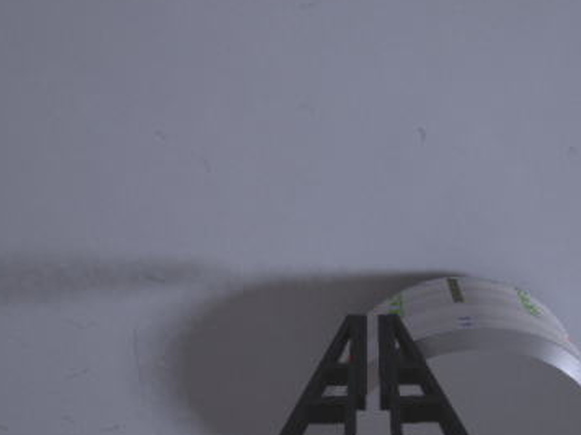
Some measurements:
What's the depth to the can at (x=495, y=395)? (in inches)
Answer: 4.7 inches.
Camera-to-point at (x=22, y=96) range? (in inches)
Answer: 5.8 inches.
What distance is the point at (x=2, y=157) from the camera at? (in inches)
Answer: 6.1 inches.
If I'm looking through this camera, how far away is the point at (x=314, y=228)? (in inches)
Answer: 5.8 inches.
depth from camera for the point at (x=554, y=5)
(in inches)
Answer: 4.3 inches.
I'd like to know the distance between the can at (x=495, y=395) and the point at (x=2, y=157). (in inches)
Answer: 6.4 inches.
